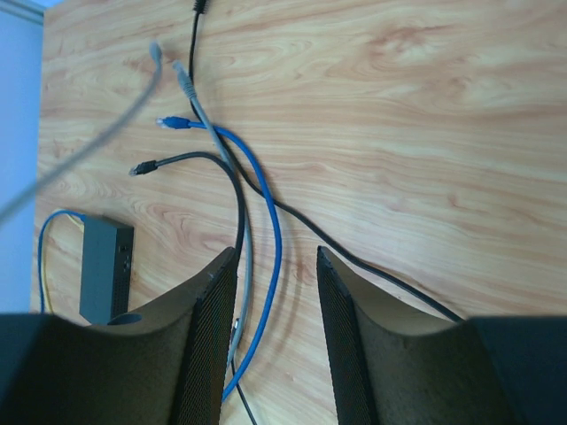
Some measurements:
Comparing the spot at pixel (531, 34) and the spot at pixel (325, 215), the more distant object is the spot at pixel (325, 215).
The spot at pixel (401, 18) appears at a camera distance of 24.8 cm.
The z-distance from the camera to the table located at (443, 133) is 23.1 cm.
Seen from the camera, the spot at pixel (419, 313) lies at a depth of 8.2 cm.
